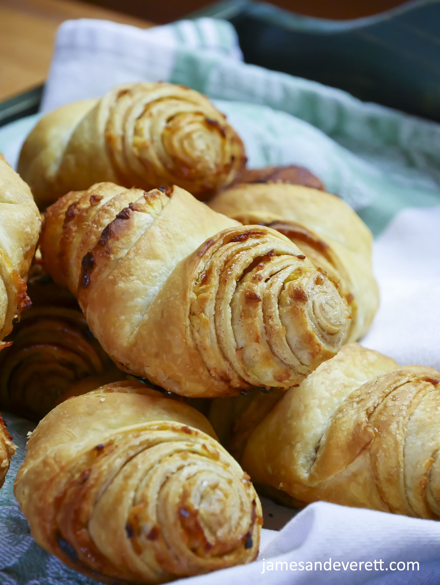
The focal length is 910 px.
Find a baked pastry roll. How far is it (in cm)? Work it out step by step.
Position in the image: (191, 291)
Opposite edges: (46, 227), (334, 351)
Size in pixels = sqrt((334 - 46)^2 + (351 - 227)^2) = 314 px
Real size ≈ 9.5 cm
Depth = focal length * real size / size in pixels = 910 * 9.5 / 314 = 27.5 cm
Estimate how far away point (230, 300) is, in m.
0.269
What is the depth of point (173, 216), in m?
0.291
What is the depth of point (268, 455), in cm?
29.0
